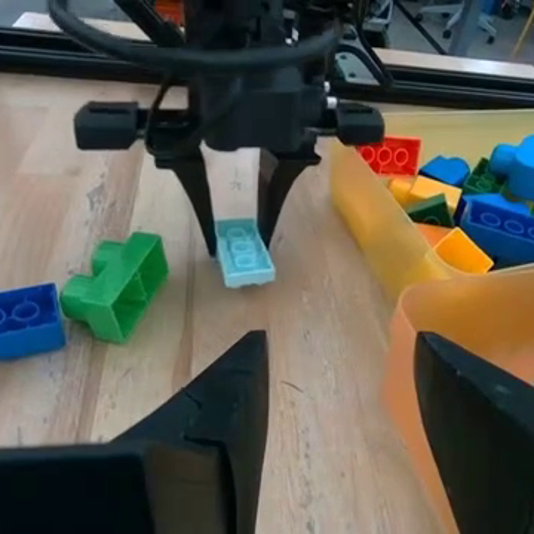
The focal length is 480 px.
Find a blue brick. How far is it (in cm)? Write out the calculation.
Pixel: (9, 327)
Opposite edges: (1, 293), (13, 358)
Size in the image = sqrt((13 - 1)^2 + (358 - 293)^2) = 66 px
True size ≈ 3.6 cm
Distance from the camera = focal length * true size / size in the image = 480 * 3.6 / 66 = 26.2 cm
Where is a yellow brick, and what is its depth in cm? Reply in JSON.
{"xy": [457, 251], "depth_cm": 28.5}
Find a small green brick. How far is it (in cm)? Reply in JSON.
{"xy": [427, 212], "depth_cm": 35.9}
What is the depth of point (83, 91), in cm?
48.0
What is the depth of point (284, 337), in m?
0.293
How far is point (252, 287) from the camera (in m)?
0.319
